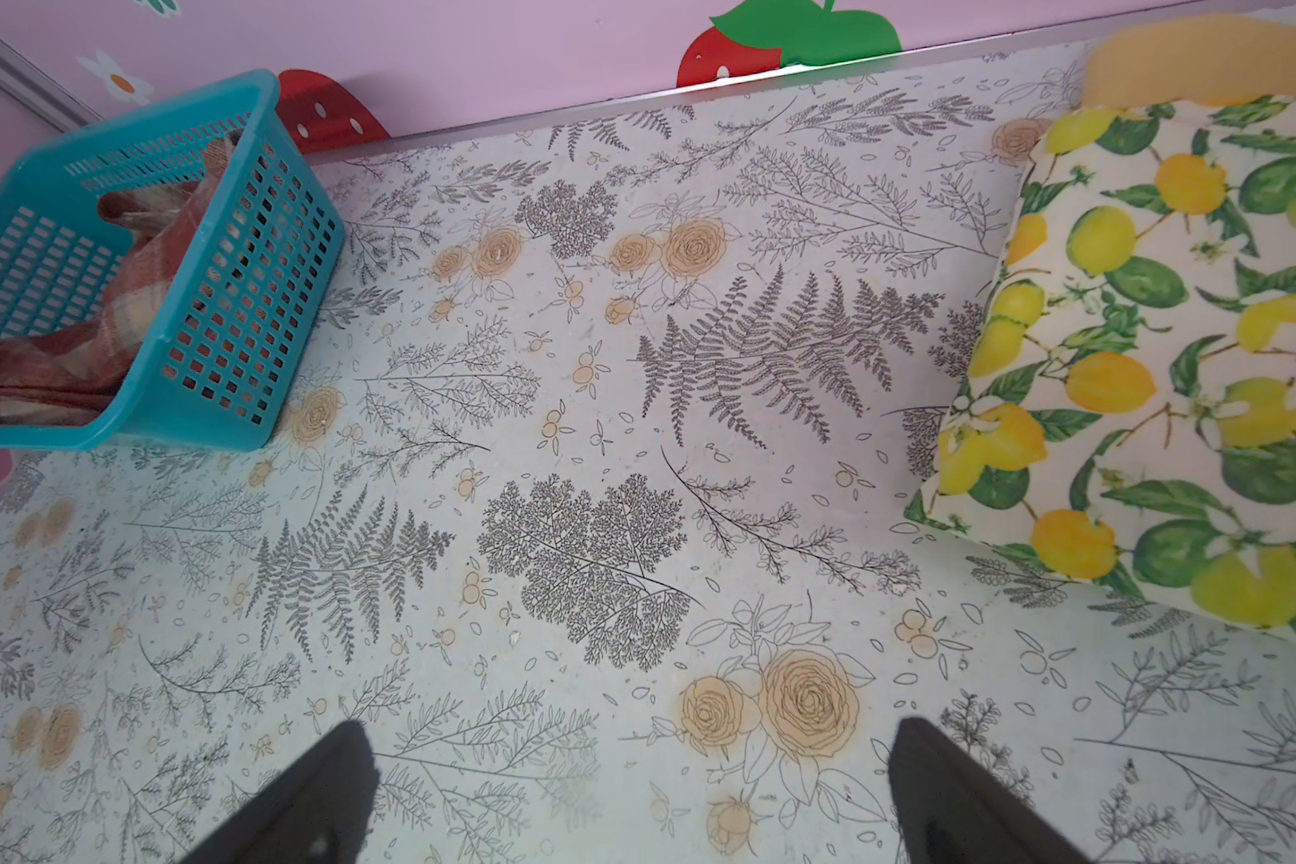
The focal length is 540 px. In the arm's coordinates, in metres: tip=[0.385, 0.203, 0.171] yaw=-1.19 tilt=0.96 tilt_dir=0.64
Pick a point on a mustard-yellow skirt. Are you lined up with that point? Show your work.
Mustard-yellow skirt: pixel (1220, 54)
Going straight down, the gripper lands at: (751, 734)
Offset right in the image ~ 0.234 m
Offset up in the image ~ 0.252 m
Image right, in the arm's axes = (cos(yaw), sin(yaw)) = (cos(-1.19), sin(-1.19)) = (0.372, -0.928)
Image up, in the arm's axes = (-sin(yaw), cos(yaw)) = (0.928, 0.372)
Move = offset right * image right + offset up * image up = 0.234 * (0.372, -0.928) + 0.252 * (0.928, 0.372) = (0.321, -0.123) m
New position = tip + move = (0.385, 0.203) + (0.321, -0.123) = (0.706, 0.080) m
Length of the move = sqrt(0.321**2 + (-0.123)**2) = 0.344 m
Lined up (within 0.02 m)? 0.344 >= 0.02, so no
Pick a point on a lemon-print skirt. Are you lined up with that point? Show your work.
Lemon-print skirt: pixel (1204, 378)
Going straight down, the gripper lands at: (751, 734)
Offset right in the image ~ 0.166 m
Offset up in the image ~ 0.099 m
Image right, in the arm's axes = (cos(yaw), sin(yaw)) = (cos(-1.19), sin(-1.19)) = (0.372, -0.928)
Image up, in the arm's axes = (-sin(yaw), cos(yaw)) = (0.928, 0.372)
Move = offset right * image right + offset up * image up = 0.166 * (0.372, -0.928) + 0.099 * (0.928, 0.372) = (0.154, -0.117) m
New position = tip + move = (0.385, 0.203) + (0.154, -0.117) = (0.539, 0.086) m
Length of the move = sqrt(0.154**2 + (-0.117)**2) = 0.193 m
Lined up (within 0.02 m)? 0.193 >= 0.02, so no
